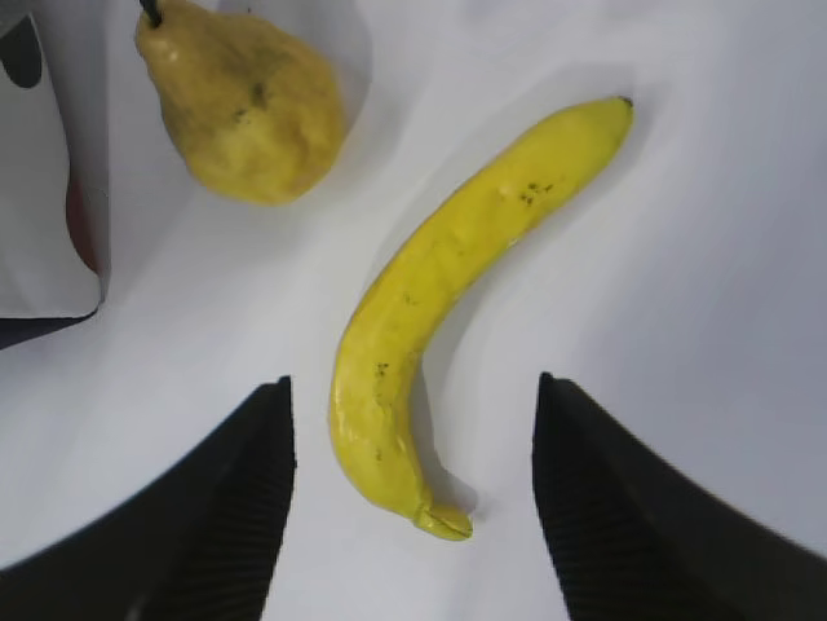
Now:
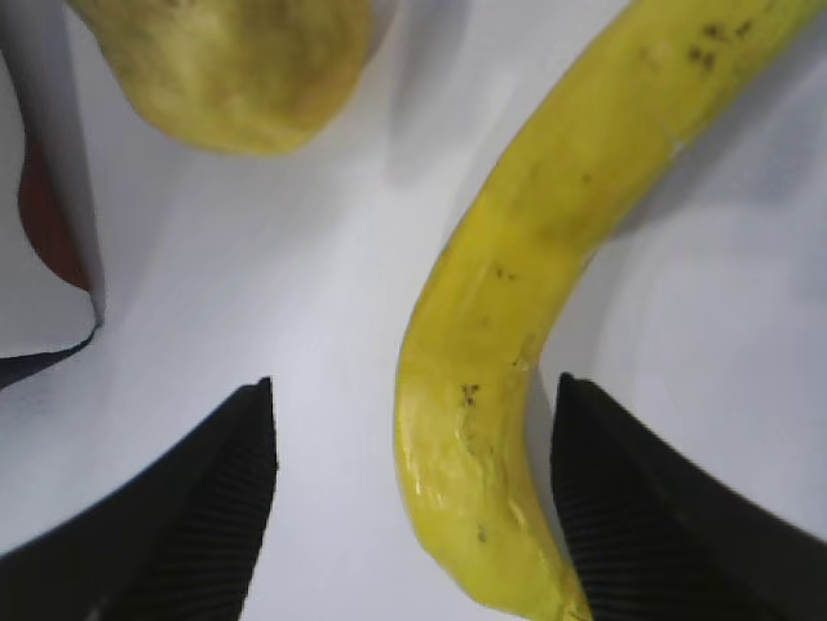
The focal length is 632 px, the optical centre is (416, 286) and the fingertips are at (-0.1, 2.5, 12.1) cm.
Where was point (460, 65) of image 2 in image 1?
[394, 166]
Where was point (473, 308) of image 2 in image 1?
[389, 318]
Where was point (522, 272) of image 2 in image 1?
[420, 300]
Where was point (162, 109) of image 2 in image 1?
[209, 173]
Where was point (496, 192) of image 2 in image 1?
[411, 253]
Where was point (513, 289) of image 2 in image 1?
[414, 309]
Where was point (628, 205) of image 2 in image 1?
[481, 271]
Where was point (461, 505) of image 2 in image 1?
[367, 437]
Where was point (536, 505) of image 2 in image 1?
[408, 443]
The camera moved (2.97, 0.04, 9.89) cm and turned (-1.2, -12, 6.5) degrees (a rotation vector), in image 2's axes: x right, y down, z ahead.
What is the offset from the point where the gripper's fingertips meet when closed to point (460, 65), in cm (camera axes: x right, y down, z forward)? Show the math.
Same point in image 1: (394, 166)
Lens distortion: small
Corrected for the turn = (394, 166) rotated by (1.2, 12, -6.5) degrees = (513, 146)
Shift in y = 146 - 65 = 81 px
Pixels from centre = 146 - 286 = -140 px
Depth = (focal length * move down - pixels from centre * move ahead) / shift = (632 * 0.04 - (-140) * 9.89) / 81 = (25.28 - (-1384.6)) / 81 = 1409.88 / 81 = 17.4 cm
Right of the camera = (x - centre x) * depth / focal length = (460 - 416) * 17.4 / 632 = 1.2 cm
Down from the camera = (y - centre y) * depth / focal length = (65 - 286) * 17.4 / 632 = -6.1 cm
Offset = (right, down, depth) - fingertips = (1.2, -6.1, 17.4) - (-0.1, 2.5, 12.1) = (1.3, -8.6, 5.3) cm
If I closed now, would that point be between the fingertips? no
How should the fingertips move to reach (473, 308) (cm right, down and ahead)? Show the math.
Same point in image 1: (389, 318)
Lens distortion: small
Corrected for the turn = (389, 318) rotated by (1.2, 12, -6.5) degrees = (525, 300)
Shift in x = 525 - 473 = 52 px
Pixels from centre = 525 - 416 = 109 px
Depth = (focal length * move right - pixels from centre * move ahead) / shift = (632 * 2.97 - 109 * 9.89) / 52 = (1877.04 - 1078.01) / 52 = 799.03 / 52 = 15.4 cm
Right of the camera = (x - centre x) * depth / focal length = (473 - 416) * 15.4 / 632 = 1.4 cm
Down from the camera = (y - centre y) * depth / focal length = (308 - 286) * 15.4 / 632 = 0.5 cm
Offset = (right, down, depth) - fingertips = (1.4, 0.5, 15.4) - (-0.1, 2.5, 12.1) = (1.5, -2.0, 3.3) cm
If I closed now, would that point be between the fingertips? no
